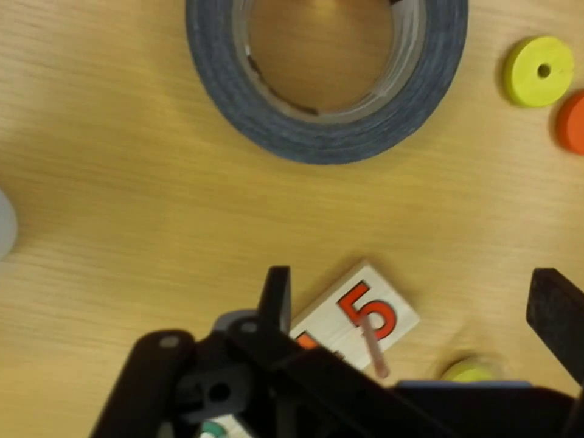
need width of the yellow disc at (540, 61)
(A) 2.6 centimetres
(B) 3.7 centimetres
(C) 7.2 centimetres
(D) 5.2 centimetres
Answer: B
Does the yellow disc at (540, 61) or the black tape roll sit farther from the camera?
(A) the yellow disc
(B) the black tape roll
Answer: A
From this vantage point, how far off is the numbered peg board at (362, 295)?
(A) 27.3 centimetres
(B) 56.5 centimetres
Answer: A
